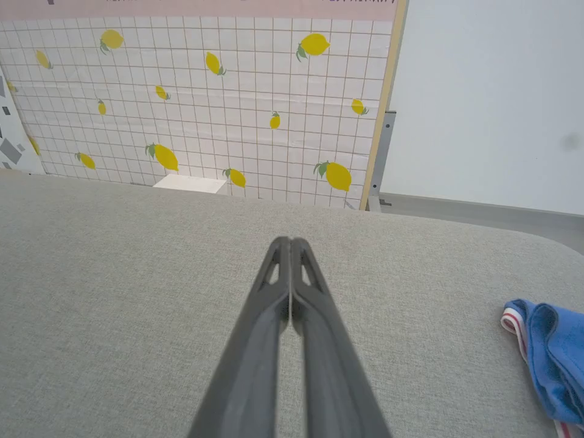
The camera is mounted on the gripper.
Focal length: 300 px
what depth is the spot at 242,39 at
approx. 794 millimeters
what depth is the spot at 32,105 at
approx. 1014 millimeters
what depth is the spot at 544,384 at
approx. 220 millimeters
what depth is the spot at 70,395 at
approx. 209 millimeters
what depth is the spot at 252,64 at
approx. 821 millimeters
